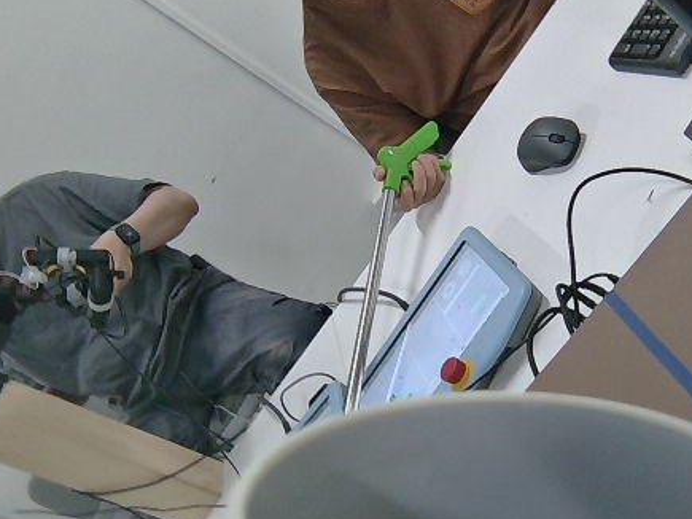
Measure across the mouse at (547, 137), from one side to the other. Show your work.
Real span: about 6.8 cm
Edge pixels: (543, 116), (554, 168)
Apparent span = sqrt((554 - 543)^2 + (168 - 116)^2) = 53 px
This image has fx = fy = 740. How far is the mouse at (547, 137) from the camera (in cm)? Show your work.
Depth = focal length * real span / apparent span = 740 * 6.8 / 53 = 94.9 cm
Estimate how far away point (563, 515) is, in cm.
14.6
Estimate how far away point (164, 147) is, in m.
2.23
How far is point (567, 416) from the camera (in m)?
0.14
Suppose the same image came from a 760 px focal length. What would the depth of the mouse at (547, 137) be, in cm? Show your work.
Depth = focal length * real span / apparent span = 760 * 6.8 / 53 = 97.5 cm
